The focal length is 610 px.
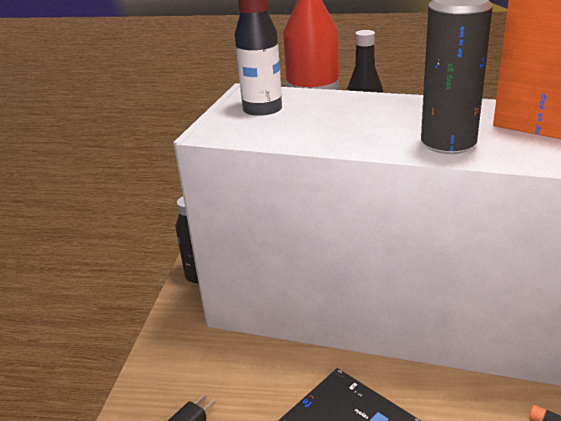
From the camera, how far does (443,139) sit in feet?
1.796

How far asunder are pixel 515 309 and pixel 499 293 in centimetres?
2.4

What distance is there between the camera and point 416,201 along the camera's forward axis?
1.841 ft

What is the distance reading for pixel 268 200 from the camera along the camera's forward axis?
61.4 cm

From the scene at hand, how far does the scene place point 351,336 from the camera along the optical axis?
2.221 feet

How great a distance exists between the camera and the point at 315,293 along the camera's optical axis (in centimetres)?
66.0

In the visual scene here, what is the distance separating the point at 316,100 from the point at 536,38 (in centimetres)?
24.5

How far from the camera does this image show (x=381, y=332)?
25.99 inches

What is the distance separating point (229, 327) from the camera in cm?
73.0

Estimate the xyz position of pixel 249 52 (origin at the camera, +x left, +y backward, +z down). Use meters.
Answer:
(0.032, -0.626, -0.162)

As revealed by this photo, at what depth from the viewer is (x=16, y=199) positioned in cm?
274.0

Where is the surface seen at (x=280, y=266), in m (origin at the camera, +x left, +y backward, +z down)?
(0.000, -0.655, 0.060)

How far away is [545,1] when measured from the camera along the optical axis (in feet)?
1.703

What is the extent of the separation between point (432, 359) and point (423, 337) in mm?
32

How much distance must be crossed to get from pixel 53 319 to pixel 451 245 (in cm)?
174.6

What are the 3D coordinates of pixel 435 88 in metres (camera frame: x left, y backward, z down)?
(-0.137, -0.529, -0.107)

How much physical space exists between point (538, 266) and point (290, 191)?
246 millimetres

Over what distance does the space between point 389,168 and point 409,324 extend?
0.188 meters
